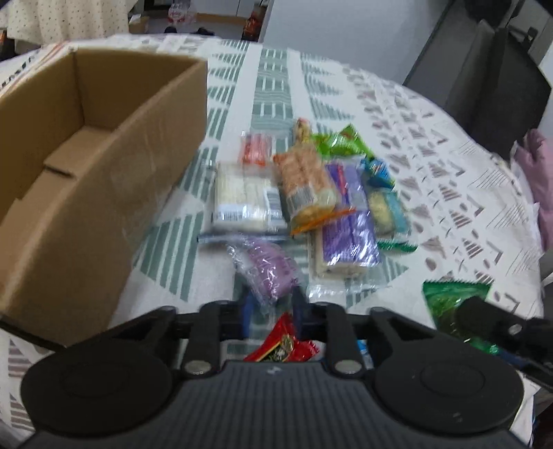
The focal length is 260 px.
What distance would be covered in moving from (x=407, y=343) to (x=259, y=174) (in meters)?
0.166

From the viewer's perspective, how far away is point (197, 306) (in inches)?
6.07

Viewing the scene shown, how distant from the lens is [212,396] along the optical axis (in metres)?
0.049

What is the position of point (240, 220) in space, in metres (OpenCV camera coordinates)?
(-0.022, -0.007, 0.172)

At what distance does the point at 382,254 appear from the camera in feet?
0.693

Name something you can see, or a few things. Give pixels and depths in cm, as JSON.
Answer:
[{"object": "purple pack", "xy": [266, 271], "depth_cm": 14.2}, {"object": "red pack", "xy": [283, 345], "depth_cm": 14.1}]

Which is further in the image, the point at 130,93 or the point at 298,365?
the point at 130,93

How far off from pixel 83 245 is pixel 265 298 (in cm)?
9.6

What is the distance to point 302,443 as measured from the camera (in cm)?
3.6

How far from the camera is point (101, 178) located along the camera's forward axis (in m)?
0.089

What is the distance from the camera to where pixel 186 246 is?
17.4cm

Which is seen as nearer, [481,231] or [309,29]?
[481,231]

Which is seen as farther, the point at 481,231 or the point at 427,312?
the point at 481,231

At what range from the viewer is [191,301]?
0.509 feet

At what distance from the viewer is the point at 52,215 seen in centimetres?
6.4

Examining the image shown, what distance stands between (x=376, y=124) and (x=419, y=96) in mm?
290

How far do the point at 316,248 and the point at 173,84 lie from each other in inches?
5.74

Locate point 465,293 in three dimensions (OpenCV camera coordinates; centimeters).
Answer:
(10.9, 3.6, 11.2)
